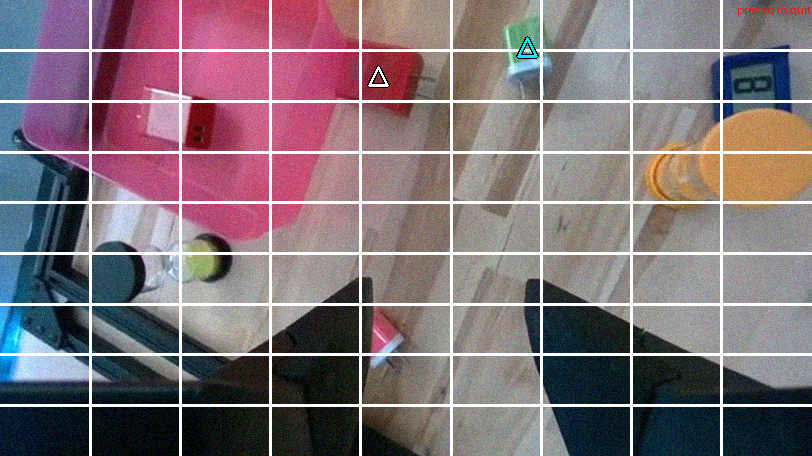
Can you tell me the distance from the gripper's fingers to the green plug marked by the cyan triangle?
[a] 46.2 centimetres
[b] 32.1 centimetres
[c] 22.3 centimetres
c
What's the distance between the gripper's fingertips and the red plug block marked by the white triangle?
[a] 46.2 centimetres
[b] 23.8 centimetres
b
